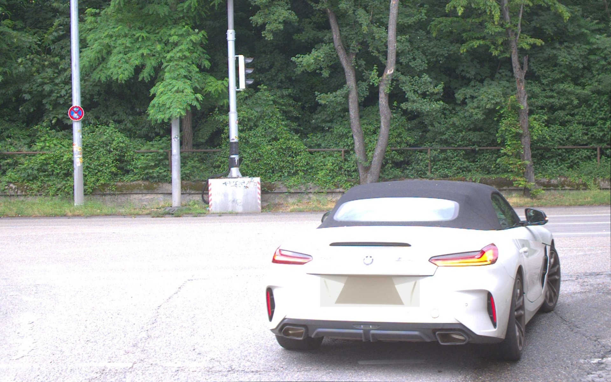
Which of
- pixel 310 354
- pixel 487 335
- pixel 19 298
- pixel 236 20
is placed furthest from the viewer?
pixel 236 20

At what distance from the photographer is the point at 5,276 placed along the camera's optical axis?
14571 millimetres

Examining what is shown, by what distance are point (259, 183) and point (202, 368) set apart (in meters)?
21.7

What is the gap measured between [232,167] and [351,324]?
2463cm

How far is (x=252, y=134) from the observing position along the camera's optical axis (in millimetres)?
31719

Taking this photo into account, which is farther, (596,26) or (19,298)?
(596,26)

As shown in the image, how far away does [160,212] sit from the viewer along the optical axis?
2953 cm

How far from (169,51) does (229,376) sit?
79.3 feet

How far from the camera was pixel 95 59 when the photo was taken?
31.2 metres

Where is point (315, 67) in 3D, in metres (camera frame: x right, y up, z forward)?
(0.33, 3.28, 30.27)

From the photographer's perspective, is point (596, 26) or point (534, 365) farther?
point (596, 26)

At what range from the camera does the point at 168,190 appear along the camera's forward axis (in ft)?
103

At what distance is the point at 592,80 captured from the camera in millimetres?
32298

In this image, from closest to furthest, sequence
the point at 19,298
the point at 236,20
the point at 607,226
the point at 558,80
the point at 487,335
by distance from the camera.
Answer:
1. the point at 487,335
2. the point at 19,298
3. the point at 607,226
4. the point at 558,80
5. the point at 236,20

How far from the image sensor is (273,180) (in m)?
31.5

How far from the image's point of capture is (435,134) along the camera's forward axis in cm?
3275

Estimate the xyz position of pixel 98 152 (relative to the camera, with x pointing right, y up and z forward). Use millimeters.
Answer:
(-5915, 1006, 31532)

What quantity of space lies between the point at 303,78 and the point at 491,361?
27.0 m

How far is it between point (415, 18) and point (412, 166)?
428 cm

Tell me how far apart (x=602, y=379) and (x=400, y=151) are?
24.3m

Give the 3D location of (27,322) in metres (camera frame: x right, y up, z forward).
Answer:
(-2.60, -1.27, 10.27)

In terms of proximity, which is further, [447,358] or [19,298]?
[19,298]

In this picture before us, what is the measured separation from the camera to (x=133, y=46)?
3119 cm
